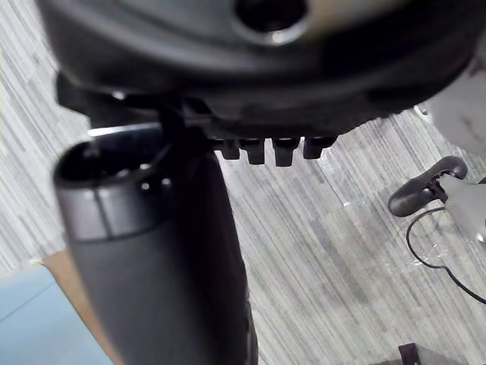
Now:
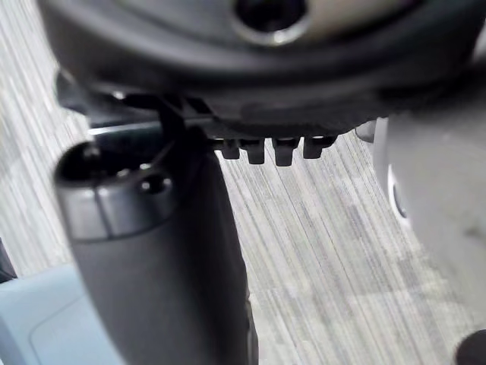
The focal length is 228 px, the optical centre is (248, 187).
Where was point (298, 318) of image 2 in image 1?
hidden
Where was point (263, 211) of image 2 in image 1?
hidden
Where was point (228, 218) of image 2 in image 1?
on the gripper
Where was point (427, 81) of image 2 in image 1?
on the gripper
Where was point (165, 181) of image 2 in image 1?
on the gripper
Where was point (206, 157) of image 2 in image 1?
on the gripper
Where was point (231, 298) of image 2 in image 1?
on the gripper
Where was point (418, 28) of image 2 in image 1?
on the gripper
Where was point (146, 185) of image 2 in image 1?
on the gripper
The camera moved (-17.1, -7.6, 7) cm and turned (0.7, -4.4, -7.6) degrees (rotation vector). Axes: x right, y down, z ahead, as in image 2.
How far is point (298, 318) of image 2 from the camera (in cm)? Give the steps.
In image 1: hidden, so can't triangulate
Estimated depth ~ 78.0 cm
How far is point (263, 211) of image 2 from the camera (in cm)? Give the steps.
In image 1: hidden, so can't triangulate
Estimated depth ~ 73.7 cm
